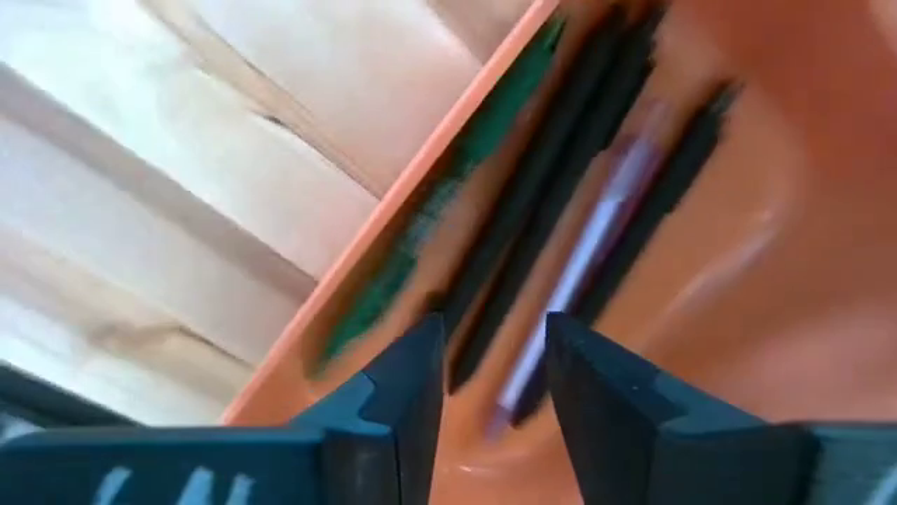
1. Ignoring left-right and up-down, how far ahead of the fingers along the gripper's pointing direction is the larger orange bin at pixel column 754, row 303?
about 2.1 in
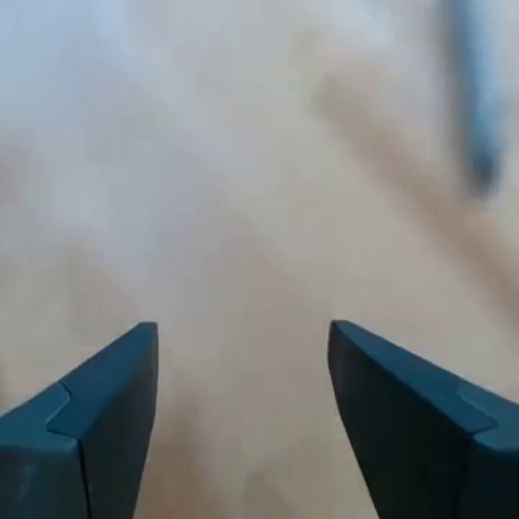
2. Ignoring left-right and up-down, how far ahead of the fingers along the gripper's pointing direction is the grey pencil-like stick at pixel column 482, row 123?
about 2.7 in
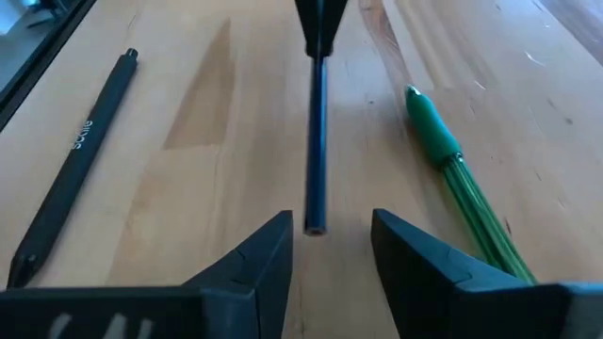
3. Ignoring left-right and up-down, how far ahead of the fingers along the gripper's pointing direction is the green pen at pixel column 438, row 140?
about 0.9 in
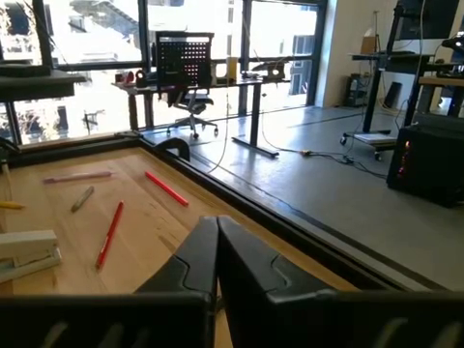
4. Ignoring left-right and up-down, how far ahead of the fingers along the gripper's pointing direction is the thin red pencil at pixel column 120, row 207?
about 14.1 in
